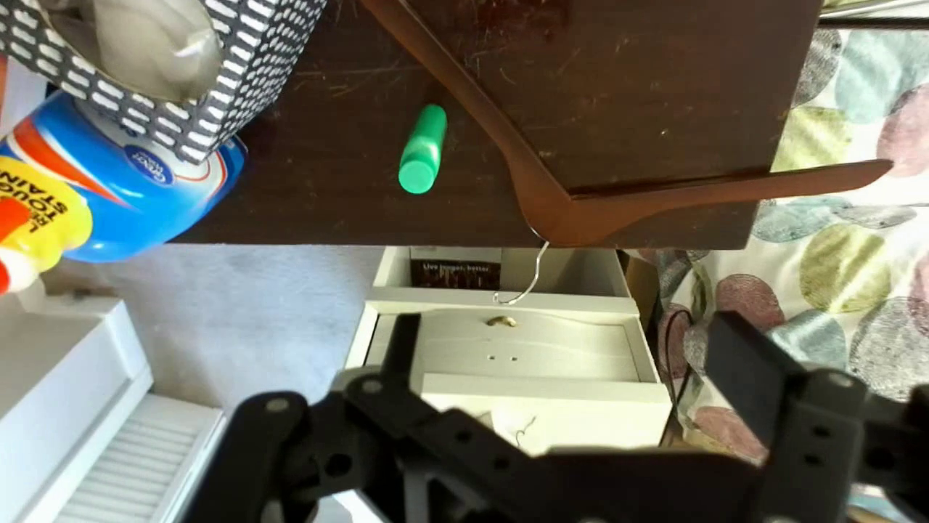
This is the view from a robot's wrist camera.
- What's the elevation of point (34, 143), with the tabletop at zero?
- 13.6 cm
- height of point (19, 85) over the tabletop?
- 5.7 cm
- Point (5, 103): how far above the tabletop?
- 6.0 cm
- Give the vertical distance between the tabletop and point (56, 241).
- 16.6 cm
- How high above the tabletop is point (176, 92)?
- 12.1 cm
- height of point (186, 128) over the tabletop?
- 13.2 cm
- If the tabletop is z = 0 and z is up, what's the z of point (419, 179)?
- 10.3 cm
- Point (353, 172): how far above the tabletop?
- 0.0 cm
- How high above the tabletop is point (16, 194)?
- 16.4 cm
